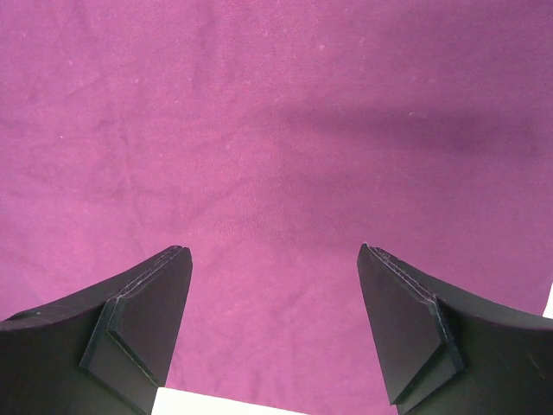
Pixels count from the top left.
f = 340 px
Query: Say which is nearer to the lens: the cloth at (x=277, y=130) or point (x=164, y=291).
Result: The nearer one is point (x=164, y=291).
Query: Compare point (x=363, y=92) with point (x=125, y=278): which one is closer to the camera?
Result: The nearer one is point (x=125, y=278).
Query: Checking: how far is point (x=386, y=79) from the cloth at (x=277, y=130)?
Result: roughly 0.072 m
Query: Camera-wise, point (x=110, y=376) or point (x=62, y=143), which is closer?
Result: Point (x=110, y=376), I think.
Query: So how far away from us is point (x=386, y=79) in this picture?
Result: That's 0.194 m.
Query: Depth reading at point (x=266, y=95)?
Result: It's about 0.214 m away.
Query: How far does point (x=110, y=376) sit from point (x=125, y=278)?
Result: That's roughly 0.029 m.
